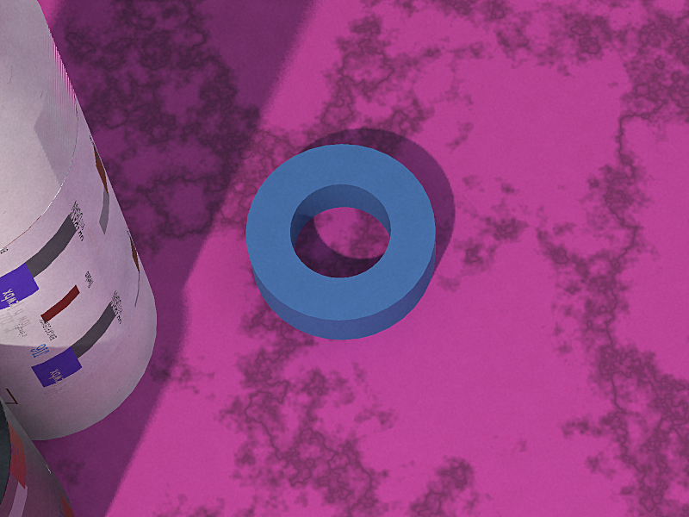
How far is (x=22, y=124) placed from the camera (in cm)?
45.5

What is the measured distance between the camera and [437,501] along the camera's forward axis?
612mm

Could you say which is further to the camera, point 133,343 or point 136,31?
point 136,31

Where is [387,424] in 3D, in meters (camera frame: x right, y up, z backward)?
(0.013, -0.052, -0.622)

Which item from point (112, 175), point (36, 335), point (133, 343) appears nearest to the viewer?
point (36, 335)

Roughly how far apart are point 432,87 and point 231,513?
15.9 cm

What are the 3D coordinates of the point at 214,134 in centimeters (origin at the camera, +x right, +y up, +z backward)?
(-4.3, 4.1, -66.0)

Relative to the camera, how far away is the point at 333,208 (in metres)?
0.649

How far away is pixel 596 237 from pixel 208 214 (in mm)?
127

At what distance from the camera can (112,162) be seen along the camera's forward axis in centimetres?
65.8

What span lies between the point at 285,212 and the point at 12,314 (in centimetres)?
13.0

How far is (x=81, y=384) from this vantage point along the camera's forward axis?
59.2 centimetres

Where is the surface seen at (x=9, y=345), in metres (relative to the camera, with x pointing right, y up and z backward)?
(-0.092, -0.024, -0.542)

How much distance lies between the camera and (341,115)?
0.661 m

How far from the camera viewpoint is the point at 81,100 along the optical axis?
667 millimetres

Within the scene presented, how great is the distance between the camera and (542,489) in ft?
2.007

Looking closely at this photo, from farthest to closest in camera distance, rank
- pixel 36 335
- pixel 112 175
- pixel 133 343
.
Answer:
pixel 112 175 → pixel 133 343 → pixel 36 335

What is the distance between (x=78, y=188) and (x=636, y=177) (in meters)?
0.217

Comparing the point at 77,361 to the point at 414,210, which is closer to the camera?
the point at 77,361

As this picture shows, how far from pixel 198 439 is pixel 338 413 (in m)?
0.045

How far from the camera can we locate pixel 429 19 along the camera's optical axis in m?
0.672

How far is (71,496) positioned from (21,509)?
0.288 ft
